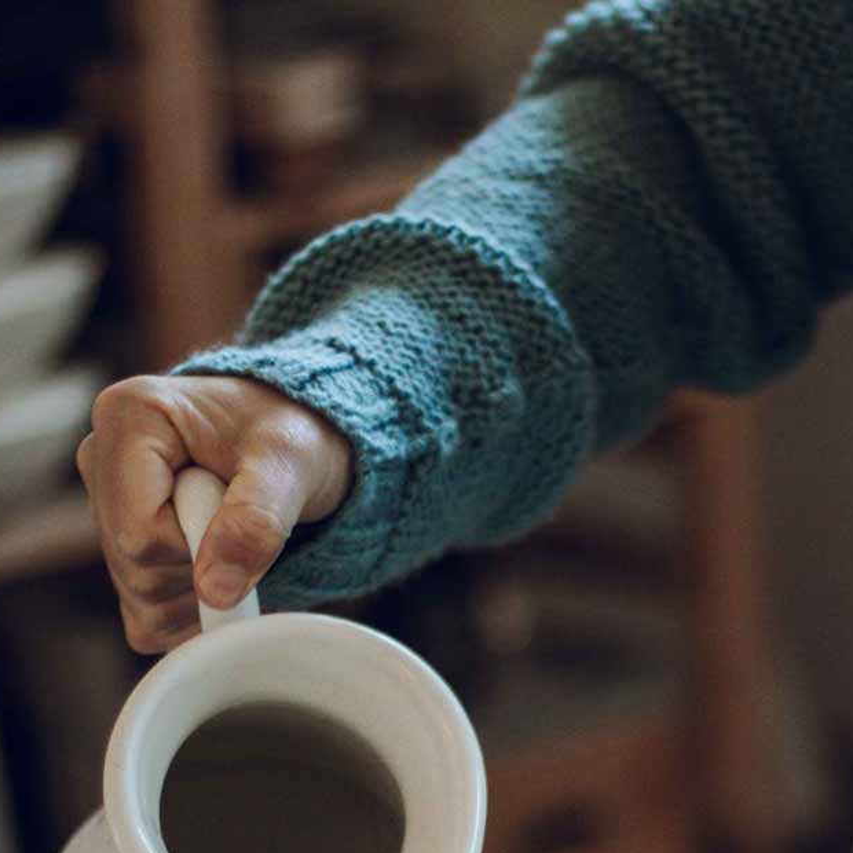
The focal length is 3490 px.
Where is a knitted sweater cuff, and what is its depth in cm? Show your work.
Position in the image: (417, 394)
Edges: (406, 215), (424, 563)
Span in pixels = √((424 − 406)² + (563 − 215)²) = 348 px
Actual span ≈ 13.3 cm
Distance = focal length × actual span / span in pixels = 3490 × 13.3 / 348 = 133.4 cm
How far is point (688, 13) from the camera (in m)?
1.435
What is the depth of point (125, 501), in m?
1.229
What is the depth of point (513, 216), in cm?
138.2
